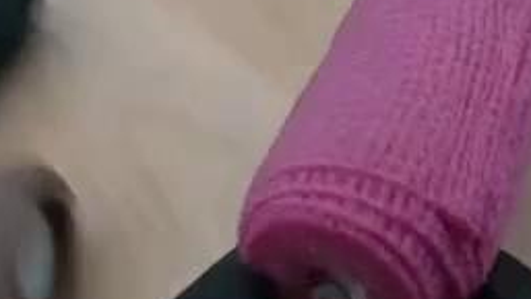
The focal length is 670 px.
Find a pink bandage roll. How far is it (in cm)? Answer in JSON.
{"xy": [426, 124], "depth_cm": 8.9}
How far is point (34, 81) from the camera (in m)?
0.228
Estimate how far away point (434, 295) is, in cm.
8.1
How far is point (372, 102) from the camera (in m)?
0.093
